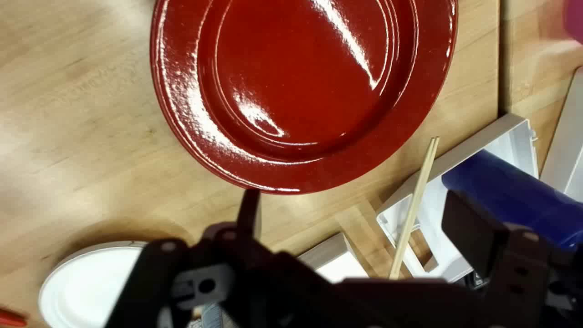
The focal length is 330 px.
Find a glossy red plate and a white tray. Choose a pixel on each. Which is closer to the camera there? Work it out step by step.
Glossy red plate: at (300, 68), depth: about 29.6 cm
White tray: at (460, 159), depth: about 38.2 cm
Comparison: 29.6 < 38.2
Closer to the camera: glossy red plate
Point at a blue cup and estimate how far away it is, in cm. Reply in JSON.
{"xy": [514, 192], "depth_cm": 33.5}
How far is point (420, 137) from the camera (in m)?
0.377
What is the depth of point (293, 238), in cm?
41.0
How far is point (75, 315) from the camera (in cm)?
36.8
